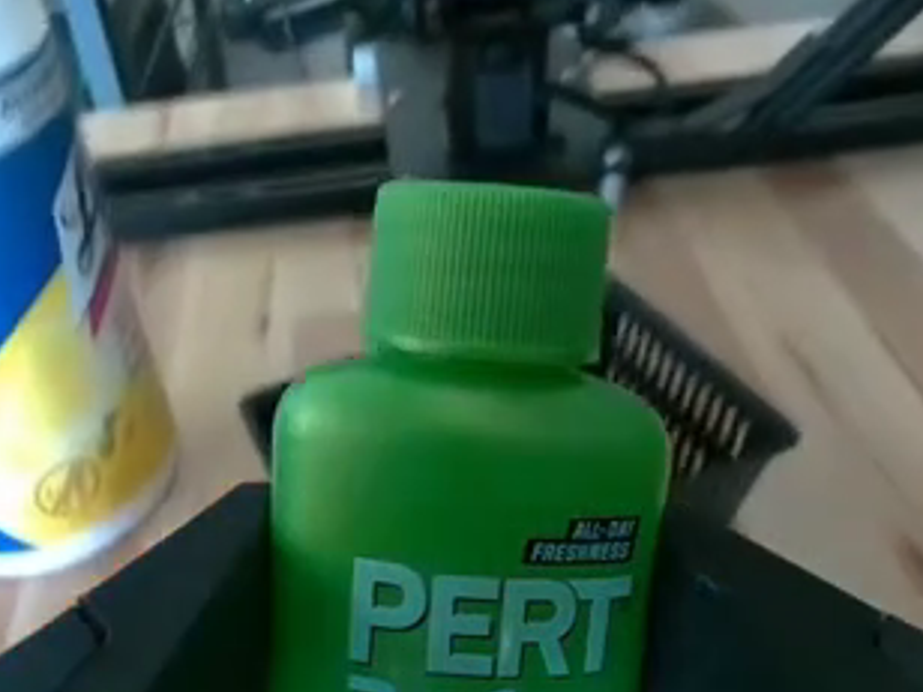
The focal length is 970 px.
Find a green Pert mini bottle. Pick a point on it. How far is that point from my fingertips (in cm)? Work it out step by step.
Where the fingertips would meet: pixel (451, 549), depth ≈ 11.0 cm
Green Pert mini bottle: pixel (468, 459), depth ≈ 8.6 cm
Ahead = object depth - fingertip depth = 8.6 - 11.0 = -2.4 cm
Right of the fingertips ≈ -0.1 cm
Down from the fingertips ≈ -1.2 cm
Distance = √(ahead² + right² + down²) = √((-2.4)² + (-0.1)² + (-1.2)²) = 2.7 cm
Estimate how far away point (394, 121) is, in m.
0.57
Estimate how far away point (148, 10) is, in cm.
202.1
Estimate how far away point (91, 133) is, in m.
0.67
